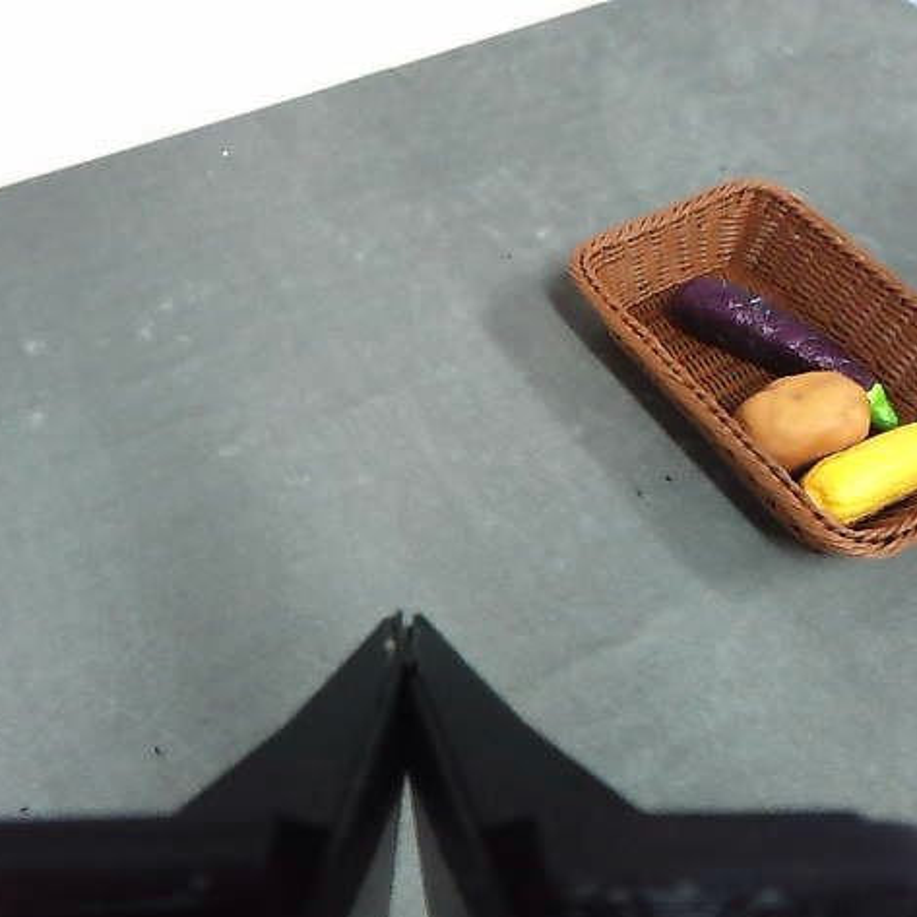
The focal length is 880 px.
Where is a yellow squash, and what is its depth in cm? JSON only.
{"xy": [885, 468], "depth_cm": 52.5}
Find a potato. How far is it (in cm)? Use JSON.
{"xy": [801, 415], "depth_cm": 54.7}
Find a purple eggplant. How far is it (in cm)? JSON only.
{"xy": [758, 326], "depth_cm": 60.8}
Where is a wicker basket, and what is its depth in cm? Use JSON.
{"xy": [642, 241], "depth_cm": 63.8}
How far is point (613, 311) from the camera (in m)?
0.601
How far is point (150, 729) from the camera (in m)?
0.495
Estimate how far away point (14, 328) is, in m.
0.670
